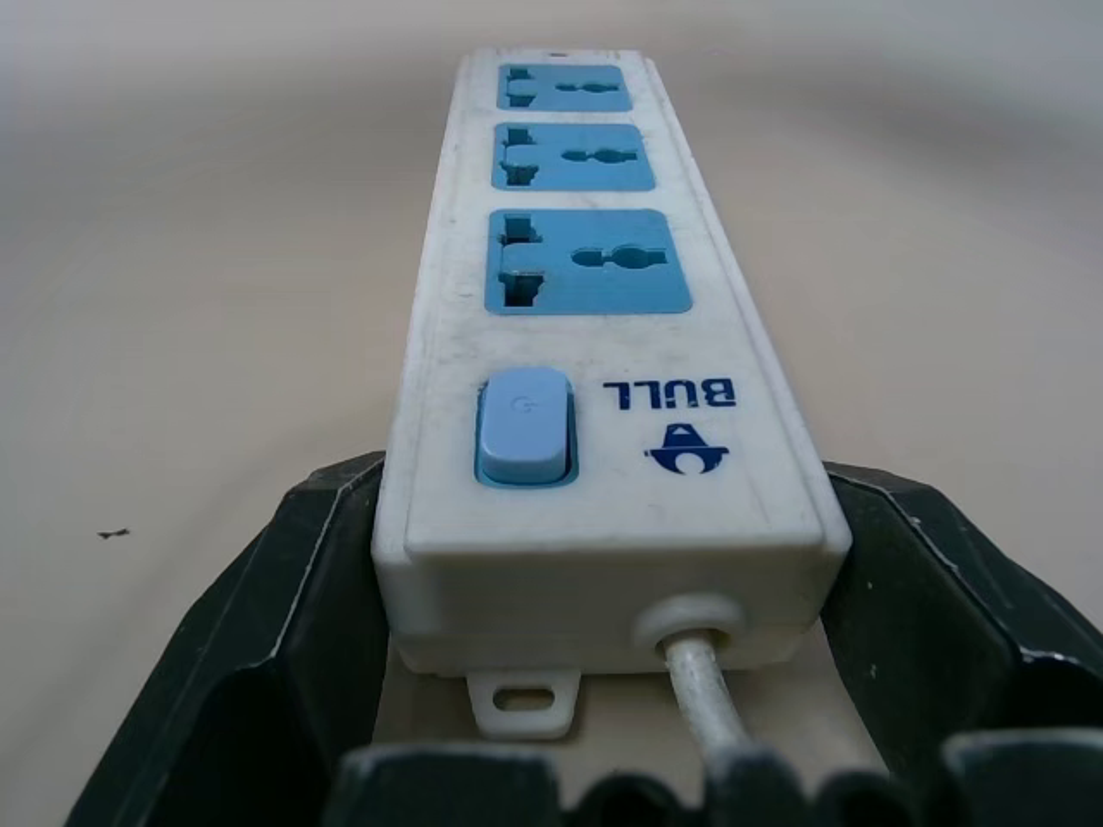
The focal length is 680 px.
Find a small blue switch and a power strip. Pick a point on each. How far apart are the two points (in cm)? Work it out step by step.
Small blue switch: at (526, 400), depth ≈ 8.0 cm
Power strip: at (607, 486), depth ≈ 7.6 cm
Difference in the image plane ≈ 1.3 cm
Depth difference = 8.0 - 7.6 = 0.4 cm
Distance = √(difference in the image plane² + depth difference²) = √(1.3² + 0.4²) = 1.4 cm
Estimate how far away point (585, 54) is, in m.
0.19
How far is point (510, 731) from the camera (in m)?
0.09
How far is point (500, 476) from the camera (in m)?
0.07
